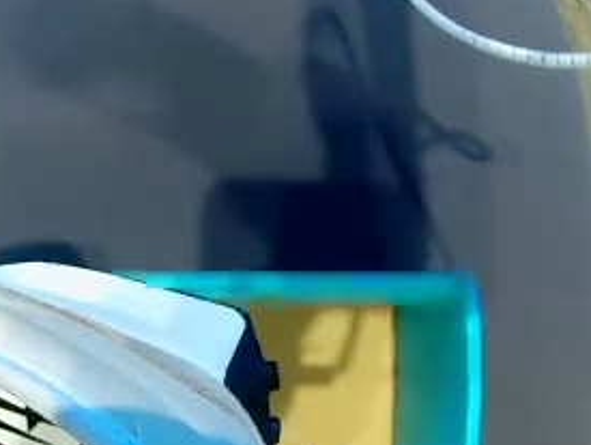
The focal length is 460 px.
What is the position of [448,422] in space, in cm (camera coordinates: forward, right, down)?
(24.1, 9.2, 11.6)

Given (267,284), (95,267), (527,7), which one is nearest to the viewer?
(267,284)

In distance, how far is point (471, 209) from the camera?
1.254ft

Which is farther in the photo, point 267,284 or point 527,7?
point 527,7

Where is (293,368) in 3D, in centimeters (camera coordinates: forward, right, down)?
(34.7, -0.1, 11.5)

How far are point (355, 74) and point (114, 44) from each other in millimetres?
227

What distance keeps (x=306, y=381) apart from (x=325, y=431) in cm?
4.5

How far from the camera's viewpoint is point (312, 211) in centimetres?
37.2

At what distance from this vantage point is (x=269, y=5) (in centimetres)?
40.4

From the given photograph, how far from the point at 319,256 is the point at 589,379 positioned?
302 millimetres

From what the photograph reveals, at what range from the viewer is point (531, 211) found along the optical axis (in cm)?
38.7

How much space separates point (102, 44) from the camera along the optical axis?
38.8 cm

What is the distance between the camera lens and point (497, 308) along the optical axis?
369mm

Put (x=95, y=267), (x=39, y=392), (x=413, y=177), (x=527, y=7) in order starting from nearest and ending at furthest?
(x=39, y=392)
(x=95, y=267)
(x=413, y=177)
(x=527, y=7)

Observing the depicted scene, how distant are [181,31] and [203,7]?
1.31 inches

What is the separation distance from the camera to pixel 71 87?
378 millimetres

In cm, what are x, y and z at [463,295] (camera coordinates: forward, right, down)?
(22.7, 8.9, 3.7)

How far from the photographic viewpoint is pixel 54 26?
38.9cm

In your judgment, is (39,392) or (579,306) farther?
(579,306)

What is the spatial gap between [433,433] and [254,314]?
0.164m

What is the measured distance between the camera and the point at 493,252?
377mm

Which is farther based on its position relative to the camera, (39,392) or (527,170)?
(527,170)

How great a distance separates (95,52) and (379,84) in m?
0.267
